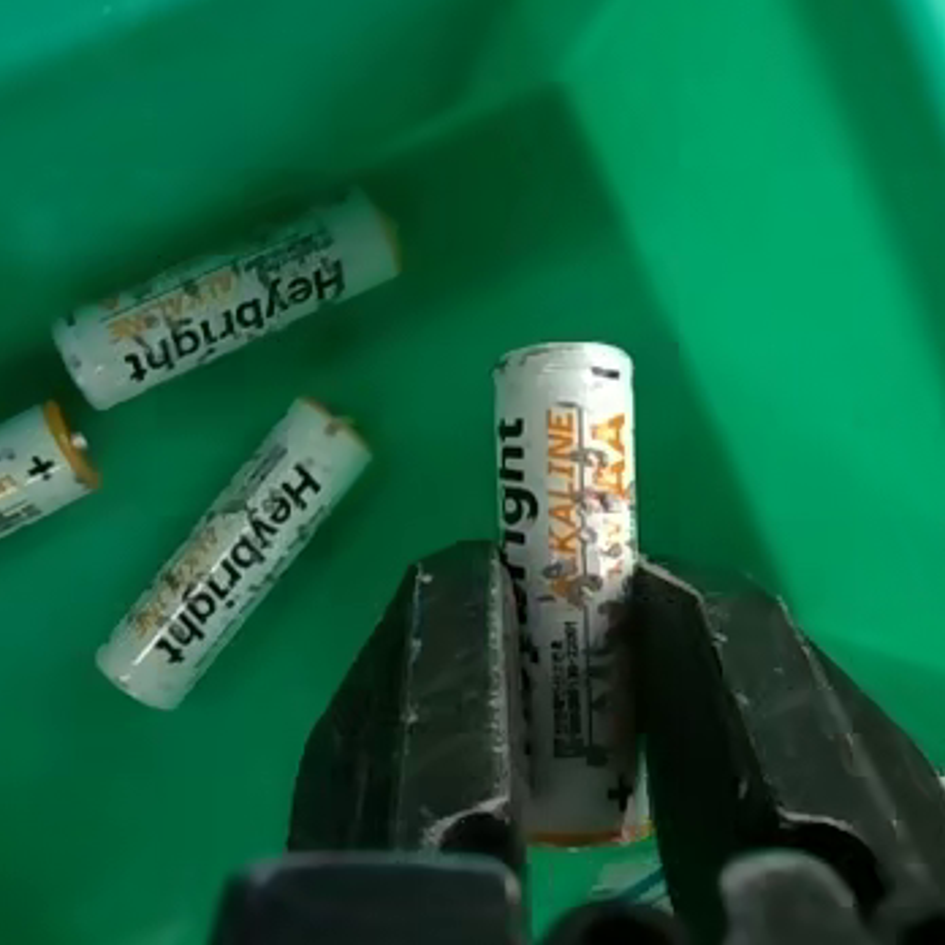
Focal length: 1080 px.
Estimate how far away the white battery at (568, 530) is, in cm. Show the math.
Real size ≈ 4.8 cm
Edges: (561, 343), (581, 842)
Size in pixels = √((581 - 561)² + (842 - 343)²) = 499 px
Depth = focal length × real size / size in pixels = 1080 × 4.8 / 499 = 10.4 cm
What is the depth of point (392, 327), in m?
0.170
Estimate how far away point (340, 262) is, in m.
0.160
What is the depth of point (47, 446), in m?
0.152
